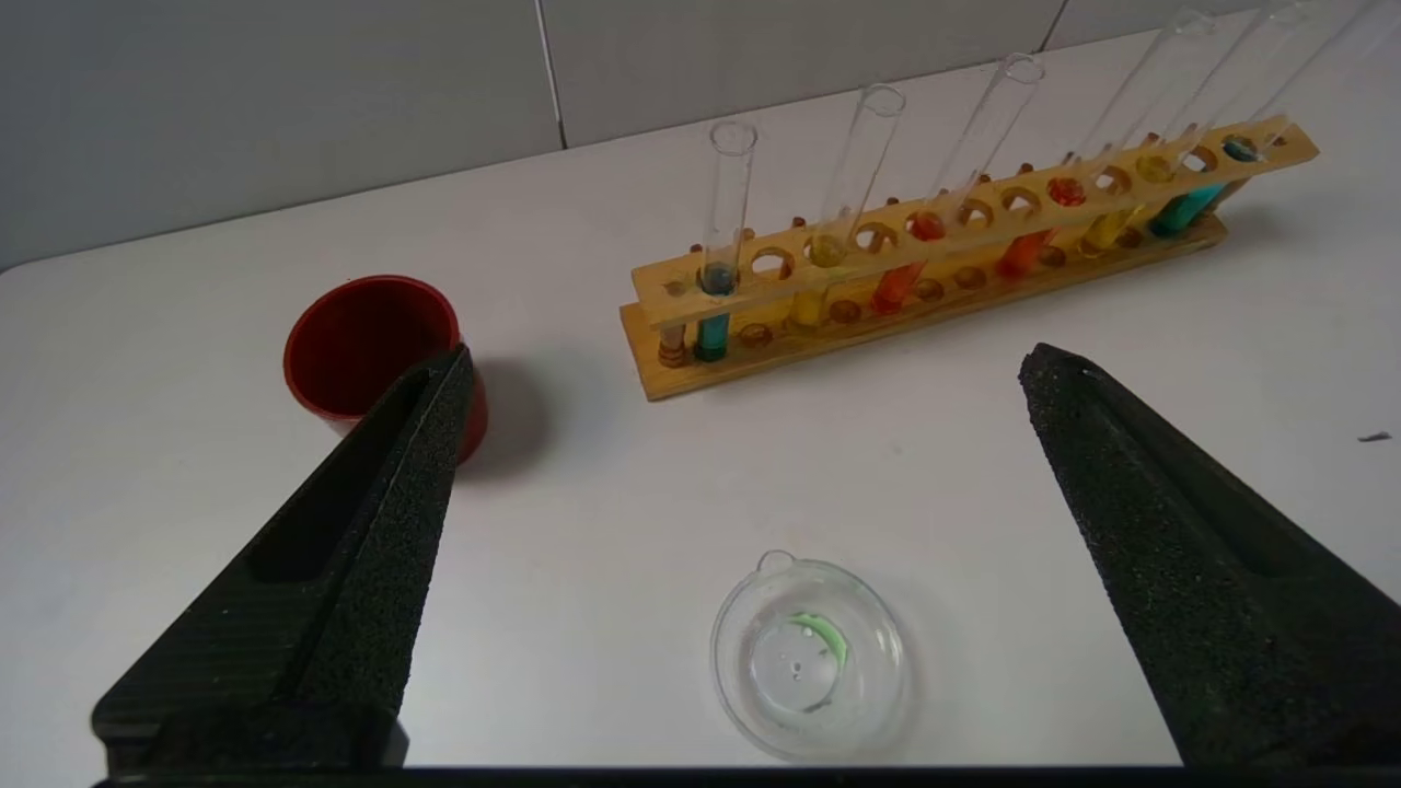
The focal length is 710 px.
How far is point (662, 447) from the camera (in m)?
0.415
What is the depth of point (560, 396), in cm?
42.8
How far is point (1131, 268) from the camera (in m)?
0.484
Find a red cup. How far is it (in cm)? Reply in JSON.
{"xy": [377, 326], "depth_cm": 37.8}
